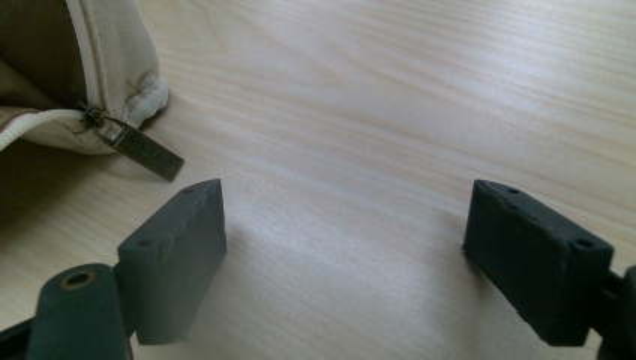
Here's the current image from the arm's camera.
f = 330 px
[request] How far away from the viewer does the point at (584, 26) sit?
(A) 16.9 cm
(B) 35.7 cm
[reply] (A)
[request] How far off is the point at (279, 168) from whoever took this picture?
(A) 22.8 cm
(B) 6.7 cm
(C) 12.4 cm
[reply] (C)
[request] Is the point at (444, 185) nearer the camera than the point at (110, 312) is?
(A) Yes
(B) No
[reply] (B)
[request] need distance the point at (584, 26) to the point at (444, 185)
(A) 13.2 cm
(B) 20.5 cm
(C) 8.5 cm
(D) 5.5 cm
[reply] (A)
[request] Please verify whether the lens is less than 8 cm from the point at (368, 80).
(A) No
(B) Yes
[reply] (A)
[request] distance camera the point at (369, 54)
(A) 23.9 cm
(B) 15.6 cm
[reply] (B)
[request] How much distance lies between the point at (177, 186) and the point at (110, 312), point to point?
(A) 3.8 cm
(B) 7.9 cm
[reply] (B)
